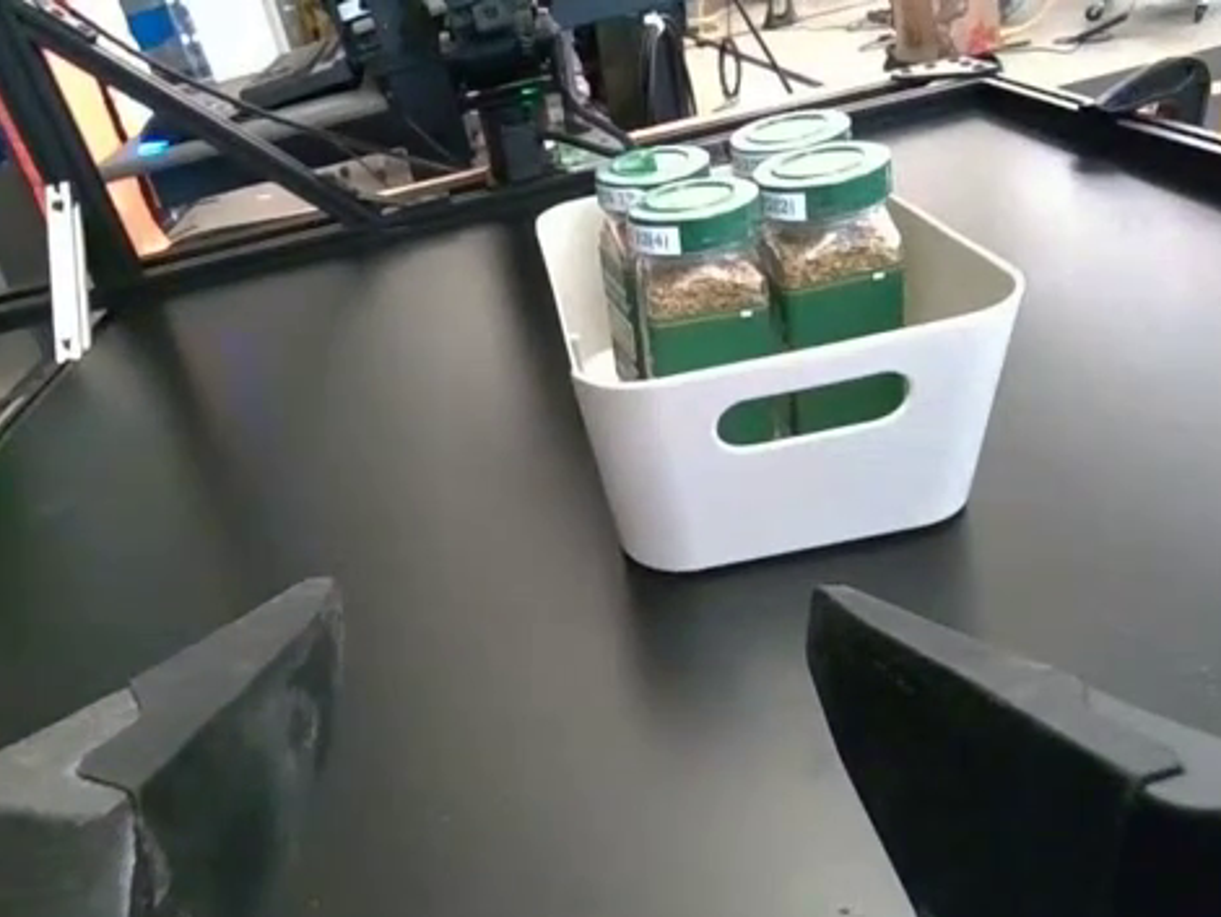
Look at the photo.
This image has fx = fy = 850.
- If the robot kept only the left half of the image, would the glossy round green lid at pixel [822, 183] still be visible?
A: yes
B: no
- B: no
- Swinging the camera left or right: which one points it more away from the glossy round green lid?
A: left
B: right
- A: left
